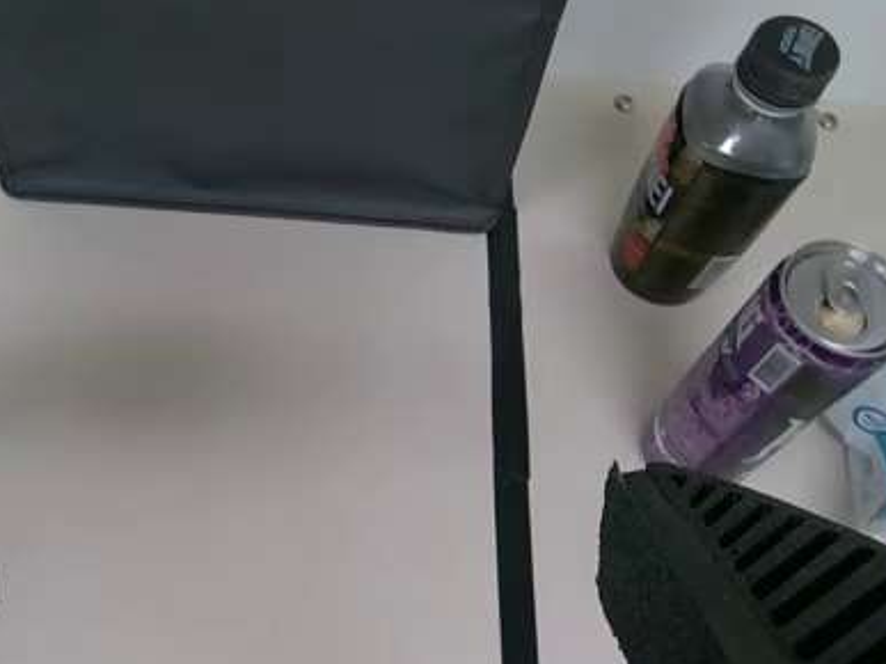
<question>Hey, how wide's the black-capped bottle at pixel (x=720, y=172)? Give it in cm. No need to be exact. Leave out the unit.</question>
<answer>7</answer>
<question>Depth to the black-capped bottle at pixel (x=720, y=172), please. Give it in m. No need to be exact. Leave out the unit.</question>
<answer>0.43</answer>
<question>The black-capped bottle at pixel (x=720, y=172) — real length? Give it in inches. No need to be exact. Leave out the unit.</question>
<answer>7</answer>
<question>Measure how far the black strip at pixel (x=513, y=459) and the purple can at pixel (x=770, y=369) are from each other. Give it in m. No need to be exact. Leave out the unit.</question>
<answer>0.15</answer>
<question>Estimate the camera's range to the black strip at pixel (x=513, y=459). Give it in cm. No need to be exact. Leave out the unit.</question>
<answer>48</answer>
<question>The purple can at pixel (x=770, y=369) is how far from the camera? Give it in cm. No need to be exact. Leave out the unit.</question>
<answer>37</answer>
